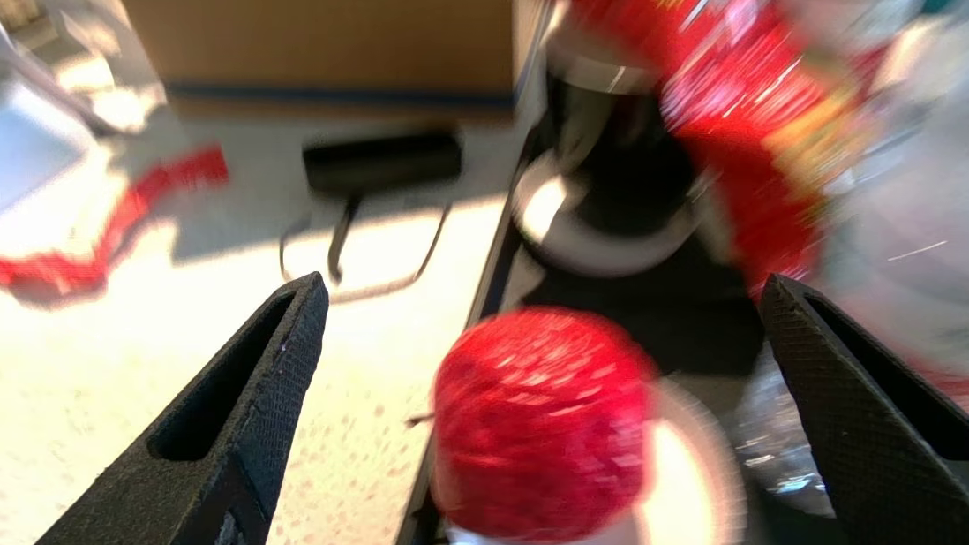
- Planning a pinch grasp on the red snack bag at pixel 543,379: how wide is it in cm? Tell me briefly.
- Roughly 6.8 cm.
